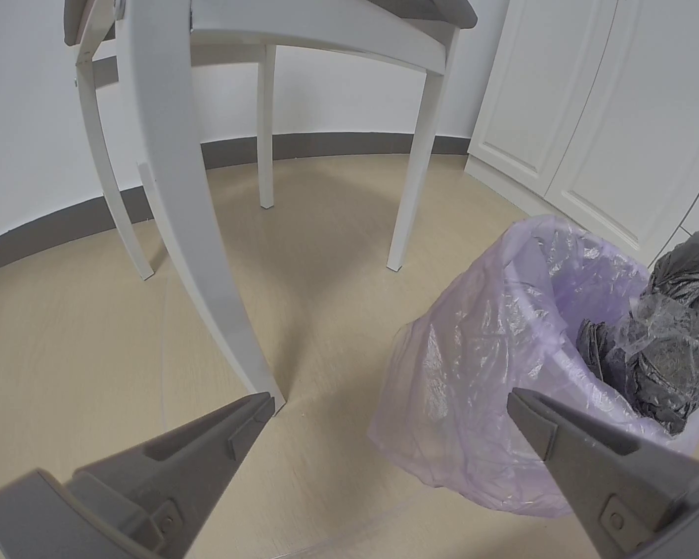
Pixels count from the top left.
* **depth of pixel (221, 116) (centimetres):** 70.6
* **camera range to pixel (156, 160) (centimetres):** 8.7
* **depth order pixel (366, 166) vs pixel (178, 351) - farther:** pixel (366, 166)
